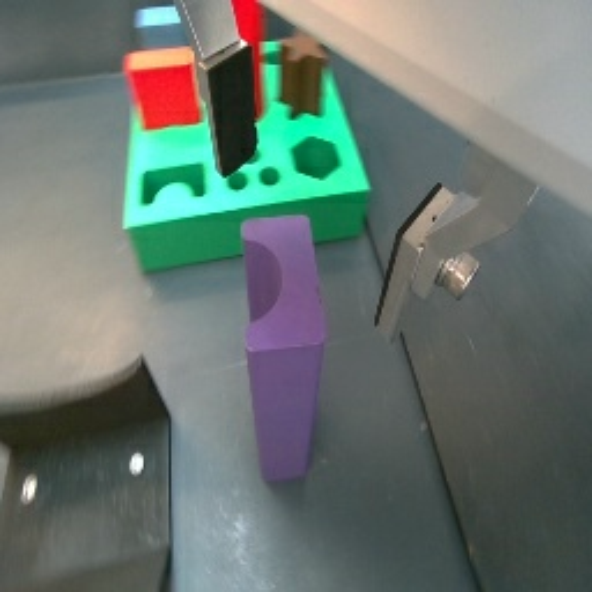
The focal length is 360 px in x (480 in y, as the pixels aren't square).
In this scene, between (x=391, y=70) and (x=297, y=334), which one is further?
(x=297, y=334)

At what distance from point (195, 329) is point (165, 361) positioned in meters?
0.034

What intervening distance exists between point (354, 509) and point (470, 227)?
215 mm

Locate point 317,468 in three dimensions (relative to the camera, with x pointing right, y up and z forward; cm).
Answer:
(2.2, -10.0, 27.8)

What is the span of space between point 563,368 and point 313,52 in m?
0.298

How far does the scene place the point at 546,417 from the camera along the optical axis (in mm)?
231

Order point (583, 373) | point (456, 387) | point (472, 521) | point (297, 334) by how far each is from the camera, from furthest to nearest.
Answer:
point (456, 387), point (472, 521), point (583, 373), point (297, 334)

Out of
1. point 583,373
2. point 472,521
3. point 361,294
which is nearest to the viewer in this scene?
point 583,373

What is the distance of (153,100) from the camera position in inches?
14.33

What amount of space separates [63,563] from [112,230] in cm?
23.9

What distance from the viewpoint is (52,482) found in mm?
262

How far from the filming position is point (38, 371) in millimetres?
310

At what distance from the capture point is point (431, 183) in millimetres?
334

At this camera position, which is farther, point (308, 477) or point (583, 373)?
point (308, 477)

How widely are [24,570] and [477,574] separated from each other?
0.993 feet

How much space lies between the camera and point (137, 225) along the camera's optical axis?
321 mm

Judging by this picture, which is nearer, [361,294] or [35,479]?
[35,479]

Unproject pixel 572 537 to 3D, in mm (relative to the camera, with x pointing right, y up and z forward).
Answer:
(165, -106, 210)

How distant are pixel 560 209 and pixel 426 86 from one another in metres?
0.242

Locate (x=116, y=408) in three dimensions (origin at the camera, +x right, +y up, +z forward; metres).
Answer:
(-0.124, -0.061, 0.258)

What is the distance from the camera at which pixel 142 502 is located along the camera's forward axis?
25.8cm

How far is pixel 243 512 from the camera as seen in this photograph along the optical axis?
0.862 ft

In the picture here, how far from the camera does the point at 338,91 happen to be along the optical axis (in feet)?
1.557
